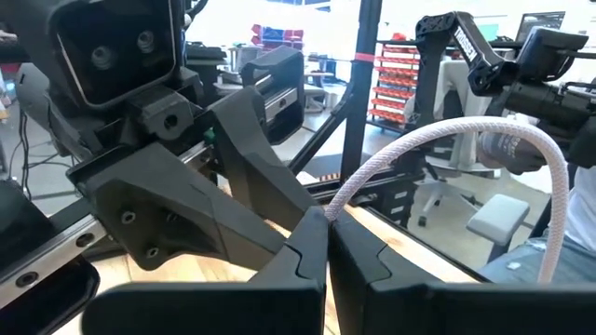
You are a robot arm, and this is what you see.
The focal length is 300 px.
- Which lies at a shorter distance from the camera: the spot at pixel (272, 234) or the spot at pixel (277, 60)?
- The spot at pixel (272, 234).
- closer one? the spot at pixel (140, 321) / the spot at pixel (128, 130)
- The spot at pixel (140, 321).
- Given the spot at pixel (34, 98) and the spot at pixel (72, 307), return the one closer to the camera.
- The spot at pixel (72, 307).
- Quick sanity check: the spot at pixel (99, 172) more than 200 mm out from the camera?
- No.
- Roughly how far is the spot at pixel (99, 172) from the spot at pixel (34, 98) in the actual scene?
- 88 mm.
